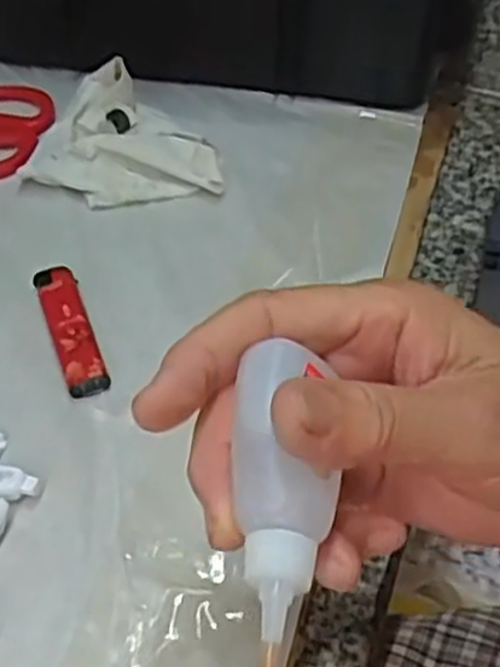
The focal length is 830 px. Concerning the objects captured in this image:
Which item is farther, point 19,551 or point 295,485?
point 19,551

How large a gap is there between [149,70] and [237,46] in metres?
0.061

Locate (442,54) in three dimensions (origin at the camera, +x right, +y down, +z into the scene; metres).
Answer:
(0.121, -0.176, 0.552)

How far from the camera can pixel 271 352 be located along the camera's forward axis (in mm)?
217

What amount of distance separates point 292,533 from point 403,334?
0.064m

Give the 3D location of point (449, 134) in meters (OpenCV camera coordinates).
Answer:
(0.114, -0.114, 0.499)

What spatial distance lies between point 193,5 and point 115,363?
24.2 centimetres

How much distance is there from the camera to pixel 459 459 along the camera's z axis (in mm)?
211

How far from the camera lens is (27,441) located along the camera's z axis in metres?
0.339

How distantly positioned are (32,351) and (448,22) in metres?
0.370

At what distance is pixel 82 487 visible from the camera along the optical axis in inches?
12.74

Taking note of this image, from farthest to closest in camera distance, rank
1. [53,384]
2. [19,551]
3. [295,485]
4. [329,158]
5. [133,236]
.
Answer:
[329,158] → [133,236] → [53,384] → [19,551] → [295,485]

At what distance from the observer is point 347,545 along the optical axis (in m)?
0.213

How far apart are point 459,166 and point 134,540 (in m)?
0.292

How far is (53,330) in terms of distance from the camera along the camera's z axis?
37.5 centimetres

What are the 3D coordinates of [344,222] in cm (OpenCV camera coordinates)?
(4.7, -5.5, 43.1)

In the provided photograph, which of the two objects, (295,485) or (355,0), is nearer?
(295,485)

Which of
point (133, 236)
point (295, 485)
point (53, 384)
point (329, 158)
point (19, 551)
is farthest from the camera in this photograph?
point (329, 158)

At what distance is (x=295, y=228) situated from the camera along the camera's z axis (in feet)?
1.401

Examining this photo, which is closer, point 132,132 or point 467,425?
point 467,425

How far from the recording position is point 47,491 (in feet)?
1.059

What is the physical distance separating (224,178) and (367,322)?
0.789 ft

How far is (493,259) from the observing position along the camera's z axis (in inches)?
44.71
